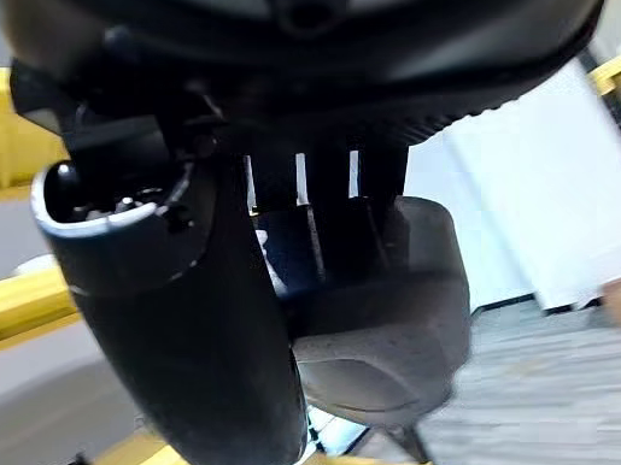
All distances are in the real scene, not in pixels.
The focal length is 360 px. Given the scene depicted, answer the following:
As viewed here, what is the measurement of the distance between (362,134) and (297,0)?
0.024 metres

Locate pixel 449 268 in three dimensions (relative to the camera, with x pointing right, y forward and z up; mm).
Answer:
(34, 91, -9)

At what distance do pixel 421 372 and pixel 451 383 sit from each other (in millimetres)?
16

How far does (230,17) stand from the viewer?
0.148ft

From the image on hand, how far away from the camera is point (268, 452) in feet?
0.263

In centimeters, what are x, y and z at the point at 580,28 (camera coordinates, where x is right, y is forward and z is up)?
(3.5, 5.0, 2.7)

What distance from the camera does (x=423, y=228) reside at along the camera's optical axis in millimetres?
98

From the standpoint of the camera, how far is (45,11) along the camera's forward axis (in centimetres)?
4.4

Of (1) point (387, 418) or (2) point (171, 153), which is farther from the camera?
(1) point (387, 418)

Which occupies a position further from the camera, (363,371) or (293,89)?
(363,371)

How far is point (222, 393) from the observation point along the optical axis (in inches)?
2.64

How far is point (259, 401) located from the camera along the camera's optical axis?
71 millimetres

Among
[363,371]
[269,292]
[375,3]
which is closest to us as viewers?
[375,3]

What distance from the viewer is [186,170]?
55 mm

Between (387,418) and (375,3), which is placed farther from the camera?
(387,418)

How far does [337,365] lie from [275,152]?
6.2 centimetres

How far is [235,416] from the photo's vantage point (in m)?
0.071

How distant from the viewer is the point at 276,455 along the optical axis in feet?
0.271

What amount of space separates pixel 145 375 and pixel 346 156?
0.248 ft

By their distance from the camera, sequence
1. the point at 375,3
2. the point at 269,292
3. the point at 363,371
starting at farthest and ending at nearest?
the point at 363,371, the point at 269,292, the point at 375,3

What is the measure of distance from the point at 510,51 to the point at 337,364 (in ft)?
0.257

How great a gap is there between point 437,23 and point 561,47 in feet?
0.062

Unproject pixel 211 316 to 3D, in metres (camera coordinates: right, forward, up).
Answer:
(-0.017, 0.060, -0.014)
